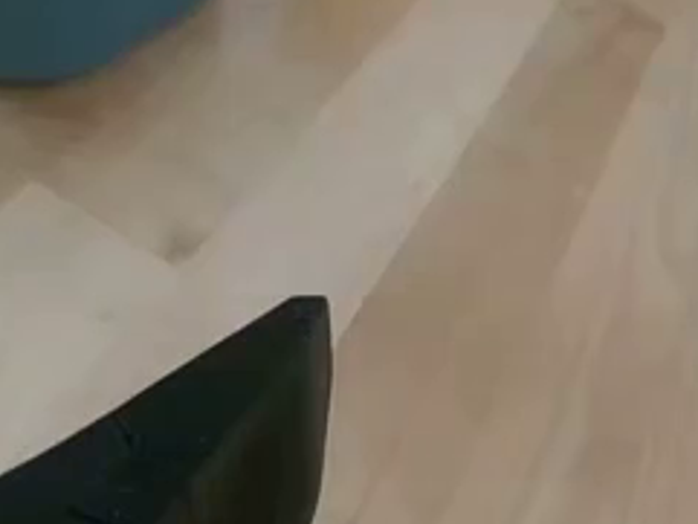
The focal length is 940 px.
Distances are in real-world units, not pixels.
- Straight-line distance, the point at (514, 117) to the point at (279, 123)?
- 9.3 cm
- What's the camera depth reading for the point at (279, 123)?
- 30.8 cm
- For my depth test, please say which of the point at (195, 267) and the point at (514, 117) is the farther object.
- the point at (514, 117)
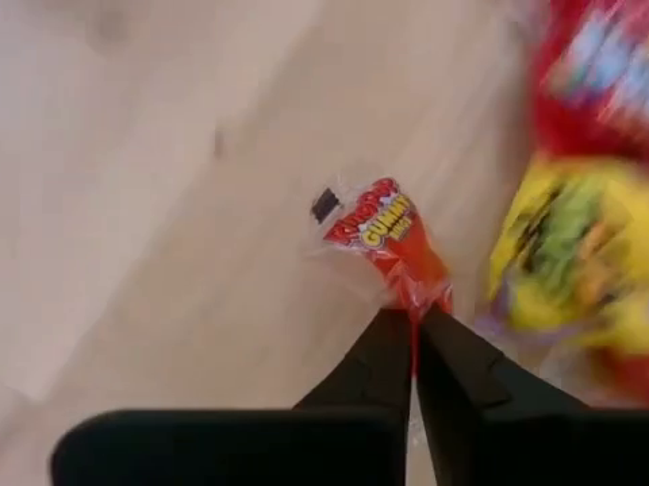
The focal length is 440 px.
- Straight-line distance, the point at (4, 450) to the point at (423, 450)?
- 11.8 cm
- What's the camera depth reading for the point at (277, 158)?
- 13.7 cm
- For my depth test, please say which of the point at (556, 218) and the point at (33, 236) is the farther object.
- the point at (33, 236)
